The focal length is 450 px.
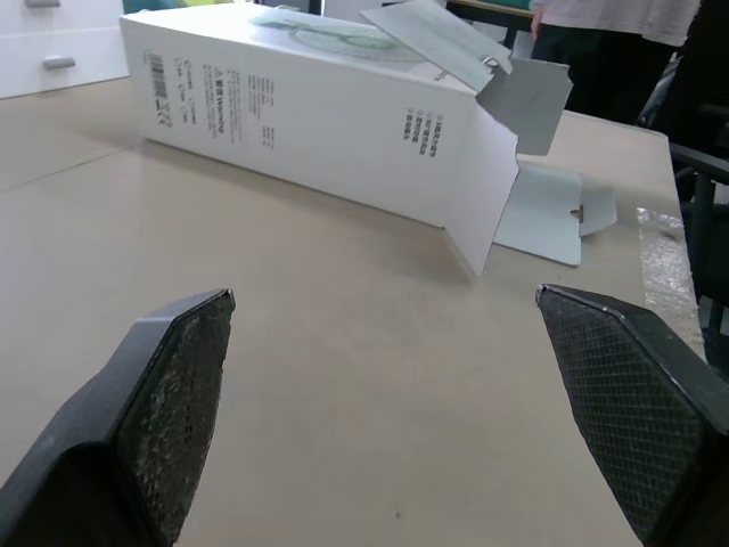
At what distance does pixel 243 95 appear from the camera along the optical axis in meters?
0.295

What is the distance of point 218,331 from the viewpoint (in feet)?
0.294

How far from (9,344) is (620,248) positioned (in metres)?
0.338

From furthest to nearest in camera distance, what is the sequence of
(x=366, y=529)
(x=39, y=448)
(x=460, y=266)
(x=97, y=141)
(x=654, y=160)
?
(x=654, y=160), (x=97, y=141), (x=460, y=266), (x=366, y=529), (x=39, y=448)

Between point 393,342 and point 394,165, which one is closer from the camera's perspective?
point 393,342

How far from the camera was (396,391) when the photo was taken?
0.176 metres

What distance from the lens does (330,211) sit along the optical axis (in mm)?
291

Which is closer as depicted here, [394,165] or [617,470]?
[617,470]

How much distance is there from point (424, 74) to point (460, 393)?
7.00 inches

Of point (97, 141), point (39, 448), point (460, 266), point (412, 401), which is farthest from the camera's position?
point (97, 141)

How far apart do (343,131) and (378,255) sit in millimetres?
85

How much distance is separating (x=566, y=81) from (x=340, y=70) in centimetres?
20.5

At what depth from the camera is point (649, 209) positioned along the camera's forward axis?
0.359 meters

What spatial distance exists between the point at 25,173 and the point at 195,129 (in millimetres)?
109

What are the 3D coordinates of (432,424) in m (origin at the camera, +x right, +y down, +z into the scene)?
(0.024, 0.056, 0.165)

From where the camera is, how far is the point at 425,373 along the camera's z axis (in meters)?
0.186

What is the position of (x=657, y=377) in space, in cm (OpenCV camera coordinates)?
(4.2, 1.5, 6.3)

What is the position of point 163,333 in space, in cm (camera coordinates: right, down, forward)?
(-3.2, 1.0, 7.0)

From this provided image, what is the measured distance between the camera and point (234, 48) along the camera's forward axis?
0.923ft

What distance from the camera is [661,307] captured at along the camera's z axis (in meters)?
0.252

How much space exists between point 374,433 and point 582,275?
0.177 m

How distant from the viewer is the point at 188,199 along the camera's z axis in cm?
27.9

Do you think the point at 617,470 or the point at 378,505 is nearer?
the point at 617,470
